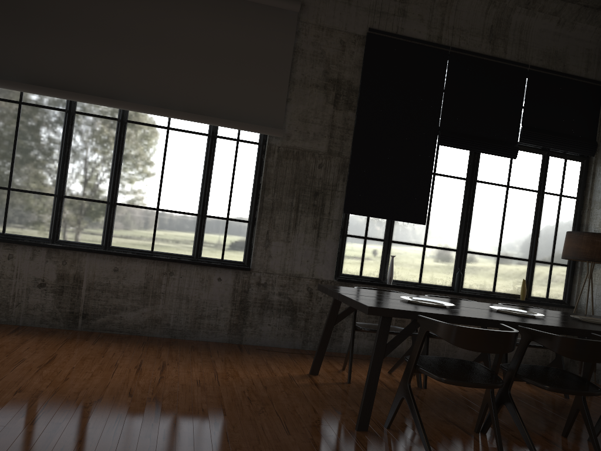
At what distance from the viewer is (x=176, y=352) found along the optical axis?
5.93 meters

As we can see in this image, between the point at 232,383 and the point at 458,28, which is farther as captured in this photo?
the point at 458,28

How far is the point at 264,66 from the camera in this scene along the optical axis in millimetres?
6690

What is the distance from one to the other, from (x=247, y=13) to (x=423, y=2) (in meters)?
2.46

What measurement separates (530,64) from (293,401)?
600cm

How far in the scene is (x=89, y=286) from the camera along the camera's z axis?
20.8 ft

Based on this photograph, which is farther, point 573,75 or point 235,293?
point 573,75

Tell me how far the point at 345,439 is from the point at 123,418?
5.40 feet

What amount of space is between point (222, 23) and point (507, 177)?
4551 mm

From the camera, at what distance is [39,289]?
6.23 meters

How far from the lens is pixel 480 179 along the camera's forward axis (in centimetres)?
756

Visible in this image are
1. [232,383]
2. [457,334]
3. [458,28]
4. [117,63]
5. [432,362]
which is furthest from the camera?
[458,28]

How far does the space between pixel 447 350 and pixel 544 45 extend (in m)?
4.67

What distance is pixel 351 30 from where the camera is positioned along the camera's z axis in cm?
696

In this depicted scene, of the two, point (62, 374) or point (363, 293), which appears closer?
point (62, 374)

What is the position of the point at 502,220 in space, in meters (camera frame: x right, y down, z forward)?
(2.98, -0.32, 7.66)

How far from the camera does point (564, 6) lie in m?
7.39

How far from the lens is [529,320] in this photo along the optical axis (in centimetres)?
470

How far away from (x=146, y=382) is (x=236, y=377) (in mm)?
932

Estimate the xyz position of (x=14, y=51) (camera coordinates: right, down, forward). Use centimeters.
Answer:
(-333, -222, 606)

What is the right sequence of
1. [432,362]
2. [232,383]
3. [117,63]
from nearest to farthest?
[432,362], [232,383], [117,63]

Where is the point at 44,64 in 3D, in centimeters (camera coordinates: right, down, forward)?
(-301, -209, 613)

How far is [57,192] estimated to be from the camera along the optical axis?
6.31m
